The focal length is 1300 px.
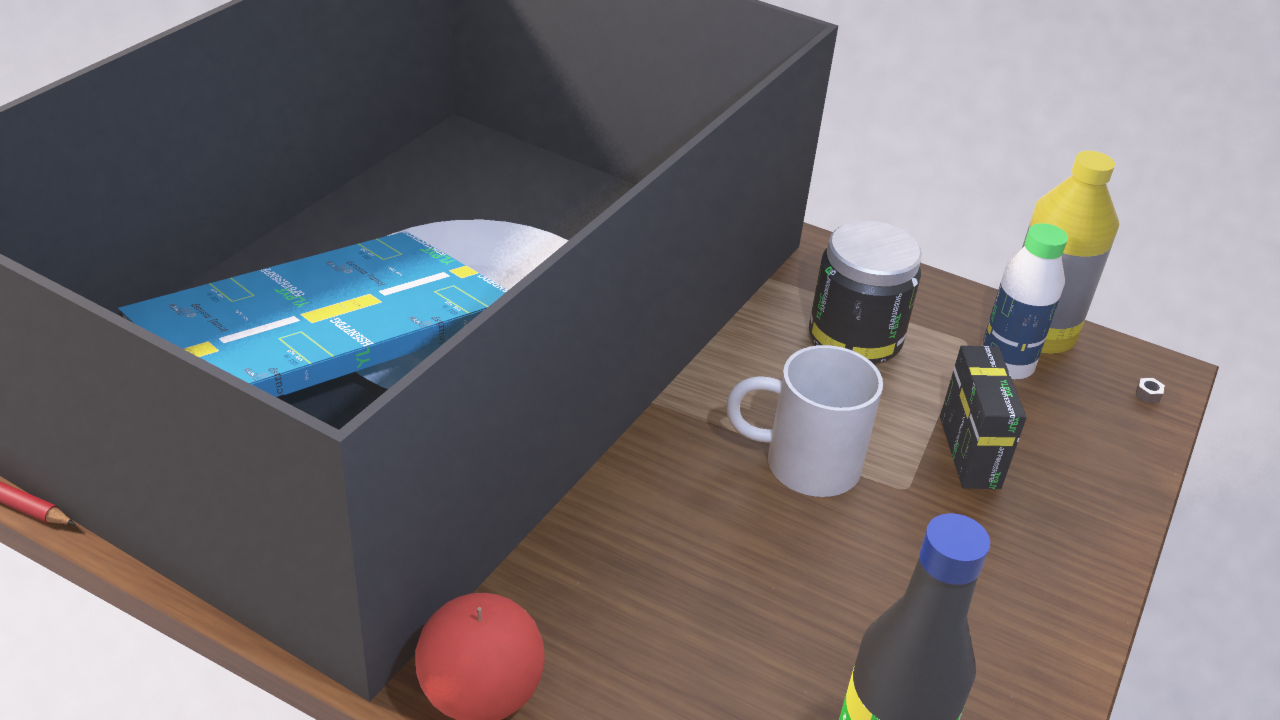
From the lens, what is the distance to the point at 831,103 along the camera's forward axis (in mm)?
3230

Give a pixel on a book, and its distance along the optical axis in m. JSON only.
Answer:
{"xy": [322, 312], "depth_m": 0.976}

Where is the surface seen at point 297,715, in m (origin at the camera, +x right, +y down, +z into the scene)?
(-0.473, 0.491, 1.789)

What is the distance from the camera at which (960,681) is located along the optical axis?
25.68 inches

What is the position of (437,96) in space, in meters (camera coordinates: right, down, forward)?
(-0.202, -0.263, 1.296)

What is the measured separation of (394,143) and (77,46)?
231.4 cm

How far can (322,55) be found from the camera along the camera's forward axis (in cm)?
112.4

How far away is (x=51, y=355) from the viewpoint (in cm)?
77.0

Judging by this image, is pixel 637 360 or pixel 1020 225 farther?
pixel 1020 225

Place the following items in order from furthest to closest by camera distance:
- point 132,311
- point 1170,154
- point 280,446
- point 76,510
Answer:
point 1170,154
point 132,311
point 76,510
point 280,446

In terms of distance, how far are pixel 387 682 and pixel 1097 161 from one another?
2.170ft

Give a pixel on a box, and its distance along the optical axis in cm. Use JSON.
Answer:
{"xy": [982, 417], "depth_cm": 92.7}

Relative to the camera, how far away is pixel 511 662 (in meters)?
0.749

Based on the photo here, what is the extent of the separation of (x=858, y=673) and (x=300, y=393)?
1.675 ft

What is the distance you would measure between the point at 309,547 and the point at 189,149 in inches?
17.45

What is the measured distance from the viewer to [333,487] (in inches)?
26.68

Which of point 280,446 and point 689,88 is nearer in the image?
point 280,446

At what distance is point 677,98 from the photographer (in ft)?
3.846

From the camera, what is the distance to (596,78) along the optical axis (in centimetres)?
121.0
